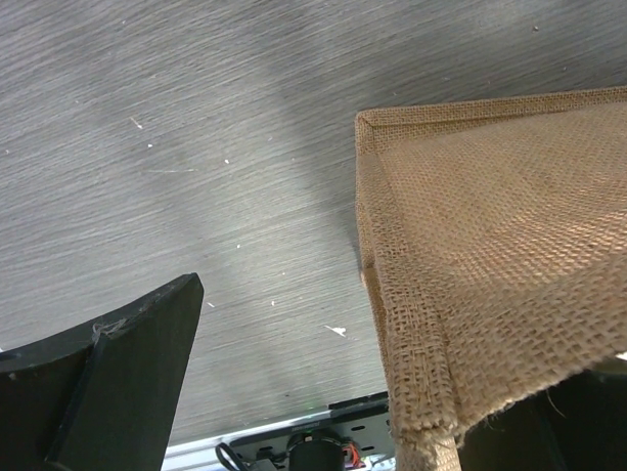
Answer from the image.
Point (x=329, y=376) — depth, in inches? 16
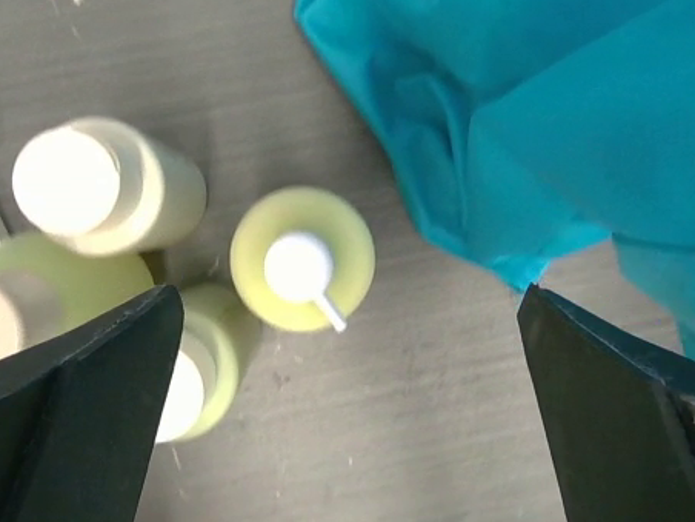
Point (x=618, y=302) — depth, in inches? 17
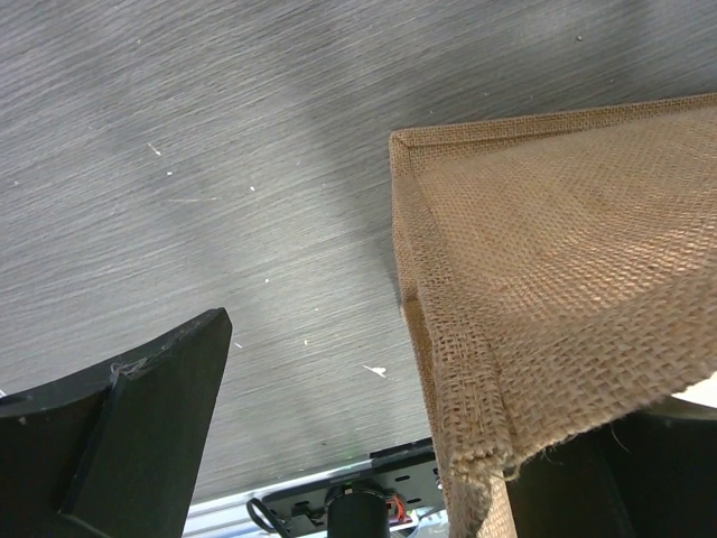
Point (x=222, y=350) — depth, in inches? 6
